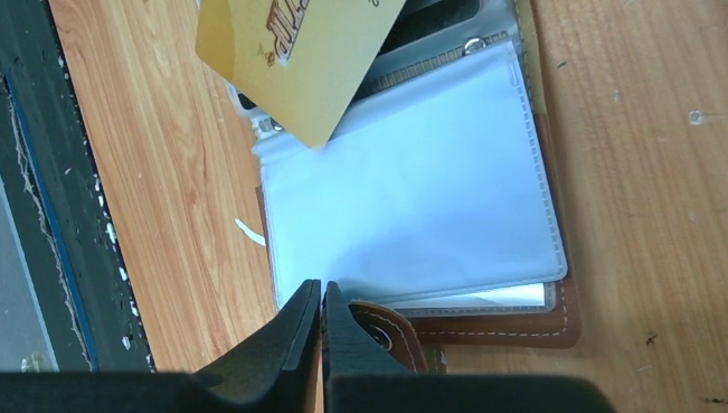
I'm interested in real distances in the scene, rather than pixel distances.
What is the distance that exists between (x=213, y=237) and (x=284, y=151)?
6.8 centimetres

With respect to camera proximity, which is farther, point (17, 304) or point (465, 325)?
point (17, 304)

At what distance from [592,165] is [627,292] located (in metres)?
0.03

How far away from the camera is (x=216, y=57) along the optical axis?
0.15m

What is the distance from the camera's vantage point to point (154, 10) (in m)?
0.20

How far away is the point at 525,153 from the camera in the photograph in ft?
0.38

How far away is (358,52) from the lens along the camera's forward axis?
0.405 ft

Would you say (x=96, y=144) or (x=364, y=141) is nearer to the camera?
(x=364, y=141)

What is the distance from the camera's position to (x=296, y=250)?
0.16 m

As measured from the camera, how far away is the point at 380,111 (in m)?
0.14

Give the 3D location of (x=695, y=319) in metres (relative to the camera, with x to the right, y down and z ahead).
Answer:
(0.076, 0.026, 0.113)

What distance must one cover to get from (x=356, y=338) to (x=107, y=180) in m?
0.21

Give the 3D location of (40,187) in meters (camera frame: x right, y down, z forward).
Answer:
(-0.203, -0.012, 0.290)

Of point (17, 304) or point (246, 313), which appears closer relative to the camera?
point (246, 313)

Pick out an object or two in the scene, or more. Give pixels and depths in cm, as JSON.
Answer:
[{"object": "gold card", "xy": [300, 29], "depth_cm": 12.8}]

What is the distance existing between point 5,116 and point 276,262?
0.827 ft

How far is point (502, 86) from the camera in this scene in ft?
0.38

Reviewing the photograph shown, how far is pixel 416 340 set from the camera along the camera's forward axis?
127 millimetres
